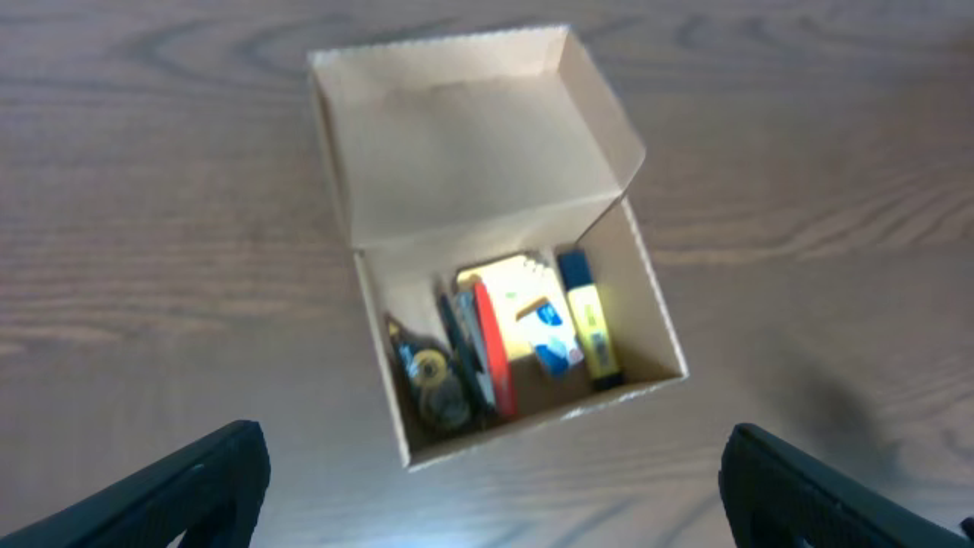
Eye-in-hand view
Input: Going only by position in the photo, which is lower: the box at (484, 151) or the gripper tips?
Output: In the photo, the gripper tips appear lower than the box at (484, 151).
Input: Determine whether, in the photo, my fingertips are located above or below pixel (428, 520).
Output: The fingertips appear above pixel (428, 520) in the photo.
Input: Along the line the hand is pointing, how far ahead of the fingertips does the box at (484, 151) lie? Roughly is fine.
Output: It's 29 cm.
